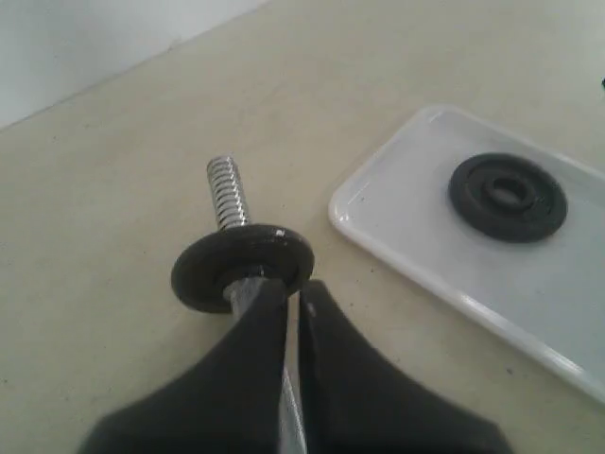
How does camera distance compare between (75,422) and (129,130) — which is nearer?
(75,422)

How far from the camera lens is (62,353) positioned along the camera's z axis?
1.059 ft

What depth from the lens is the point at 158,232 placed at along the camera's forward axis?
0.39 m

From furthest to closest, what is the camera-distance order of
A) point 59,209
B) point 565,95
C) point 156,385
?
point 565,95
point 59,209
point 156,385

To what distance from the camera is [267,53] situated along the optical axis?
1.780 feet

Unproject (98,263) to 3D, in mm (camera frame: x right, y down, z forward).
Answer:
(-158, 45, 368)

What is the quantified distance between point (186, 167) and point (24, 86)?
182 mm

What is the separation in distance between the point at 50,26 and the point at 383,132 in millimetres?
328

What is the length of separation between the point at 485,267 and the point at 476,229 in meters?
0.03

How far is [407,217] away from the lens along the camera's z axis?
0.38 meters

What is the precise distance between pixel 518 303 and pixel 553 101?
0.24m

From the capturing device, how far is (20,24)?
0.42m

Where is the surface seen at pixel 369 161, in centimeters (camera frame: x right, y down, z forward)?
(6.3, -4.1, 42.4)

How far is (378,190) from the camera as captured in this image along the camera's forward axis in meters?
0.40

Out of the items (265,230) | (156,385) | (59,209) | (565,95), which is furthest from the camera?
(565,95)

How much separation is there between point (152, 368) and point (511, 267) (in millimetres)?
267

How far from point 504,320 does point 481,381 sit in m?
0.05

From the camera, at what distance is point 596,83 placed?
0.49 metres

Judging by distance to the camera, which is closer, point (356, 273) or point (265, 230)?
point (265, 230)

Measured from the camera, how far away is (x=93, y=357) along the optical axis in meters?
0.32

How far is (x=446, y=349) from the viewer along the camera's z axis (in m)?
0.31

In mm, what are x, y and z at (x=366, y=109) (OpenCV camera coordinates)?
(67, -99, 475)

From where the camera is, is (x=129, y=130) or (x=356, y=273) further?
(x=129, y=130)
